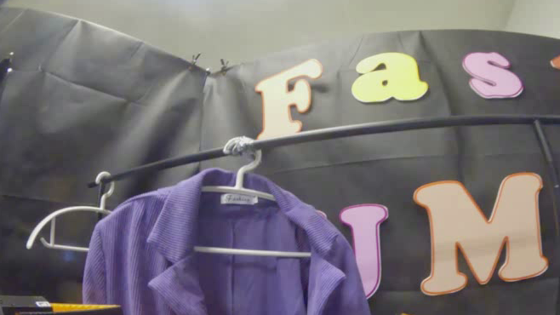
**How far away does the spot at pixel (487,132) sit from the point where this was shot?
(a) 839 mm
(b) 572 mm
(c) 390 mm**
(b)

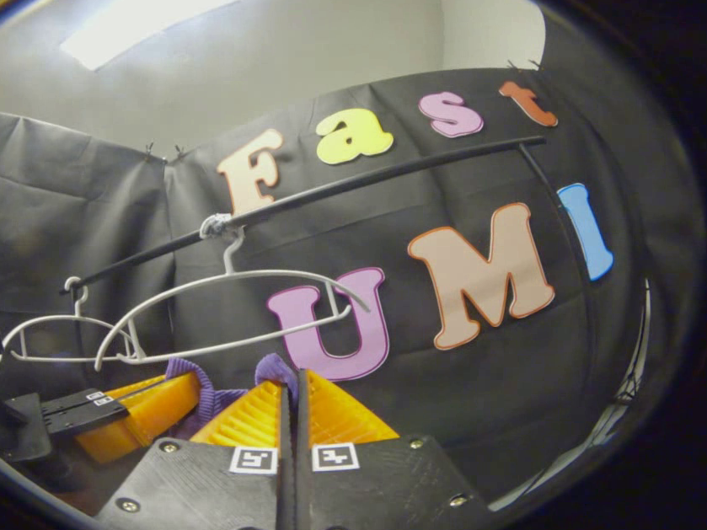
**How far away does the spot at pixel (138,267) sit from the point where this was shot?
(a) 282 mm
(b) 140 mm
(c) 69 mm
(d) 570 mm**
(d)

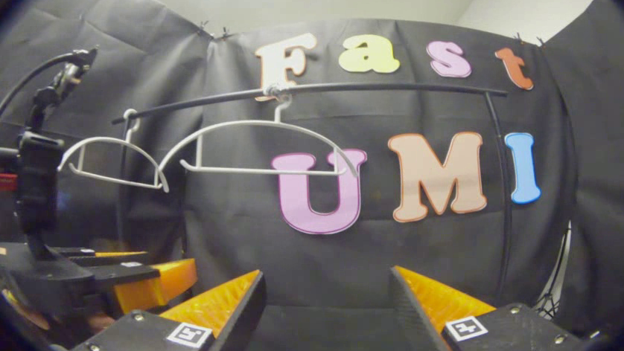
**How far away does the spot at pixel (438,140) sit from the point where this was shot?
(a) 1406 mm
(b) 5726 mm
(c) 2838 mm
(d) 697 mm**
(d)

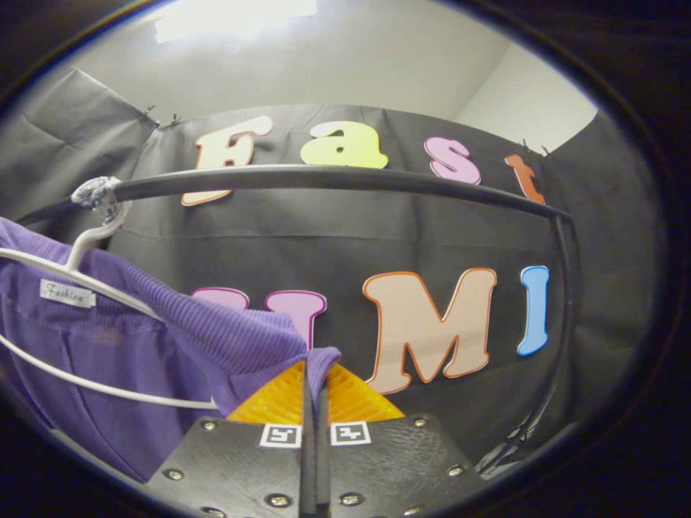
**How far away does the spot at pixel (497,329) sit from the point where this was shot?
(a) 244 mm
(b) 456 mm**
(b)

